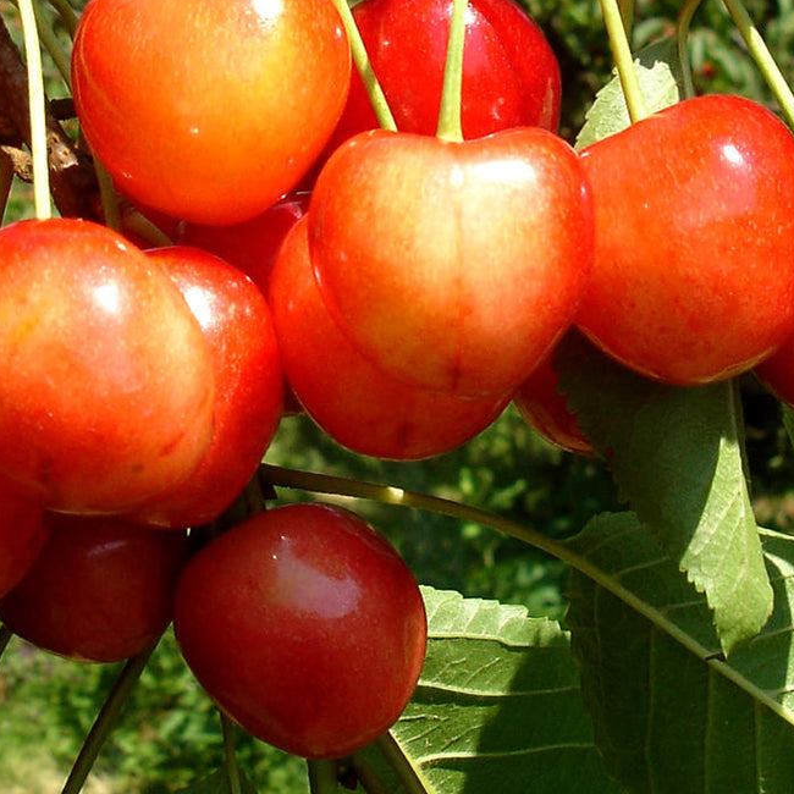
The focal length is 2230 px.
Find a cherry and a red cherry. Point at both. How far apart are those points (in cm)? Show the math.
Cherry: at (77, 365), depth ≈ 16.2 cm
Red cherry: at (698, 241), depth ≈ 16.8 cm
Offset across the image ≈ 4.7 cm
Depth offset = 16.8 − 16.2 = 0.6 cm
Straight-line distance = √(offset across the image² + depth offset²) = √(4.7² + 0.6²) = 4.7 cm
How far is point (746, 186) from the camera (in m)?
0.170
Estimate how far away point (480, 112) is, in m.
0.187
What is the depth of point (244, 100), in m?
0.171
